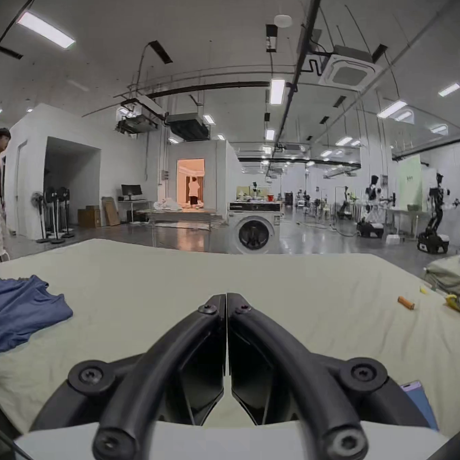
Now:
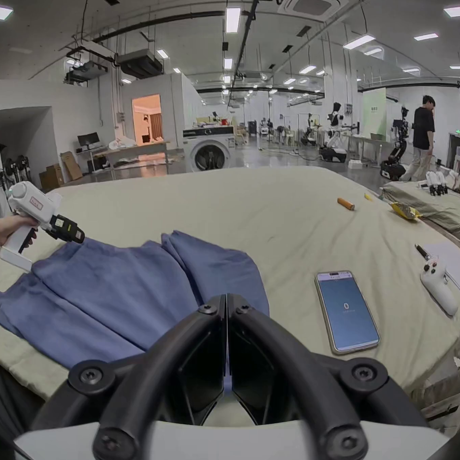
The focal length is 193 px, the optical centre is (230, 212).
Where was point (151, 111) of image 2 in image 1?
[194, 173]
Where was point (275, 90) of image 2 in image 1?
[312, 162]
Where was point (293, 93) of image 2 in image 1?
[329, 165]
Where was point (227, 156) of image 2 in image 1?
[271, 234]
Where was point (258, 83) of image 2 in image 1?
[296, 154]
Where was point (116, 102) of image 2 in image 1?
[162, 159]
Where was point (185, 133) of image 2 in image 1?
[232, 206]
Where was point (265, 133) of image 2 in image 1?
[301, 206]
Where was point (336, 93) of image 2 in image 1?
[372, 165]
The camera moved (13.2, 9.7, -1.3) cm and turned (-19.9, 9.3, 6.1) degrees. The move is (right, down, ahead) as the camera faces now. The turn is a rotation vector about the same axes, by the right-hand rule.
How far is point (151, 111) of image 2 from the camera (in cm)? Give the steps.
Same point in image 1: (194, 173)
Lens distortion: too large to triangulate
Depth by eye ≈ 660.8 cm
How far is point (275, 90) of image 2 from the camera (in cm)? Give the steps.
Same point in image 1: (312, 162)
Lens distortion: too large to triangulate
Depth by eye ≈ 712.0 cm
